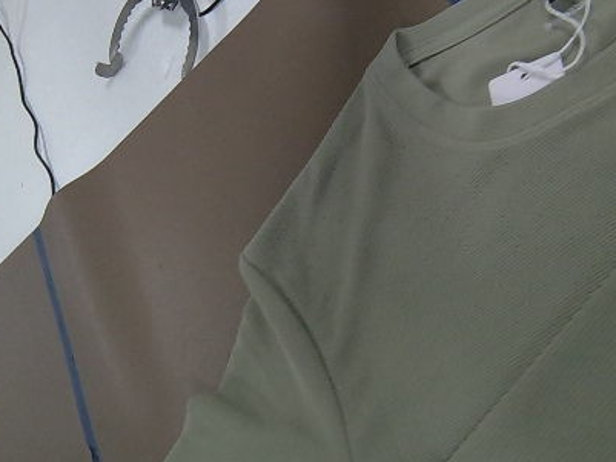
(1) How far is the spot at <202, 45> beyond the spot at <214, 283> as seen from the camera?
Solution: 19.3cm, approximately.
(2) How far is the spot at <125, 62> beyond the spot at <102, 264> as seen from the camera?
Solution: 19.3cm, approximately.
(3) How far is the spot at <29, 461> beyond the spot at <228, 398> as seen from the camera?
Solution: 11.6cm, approximately.
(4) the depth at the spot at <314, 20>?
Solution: The spot at <314, 20> sits about 47.0cm away.
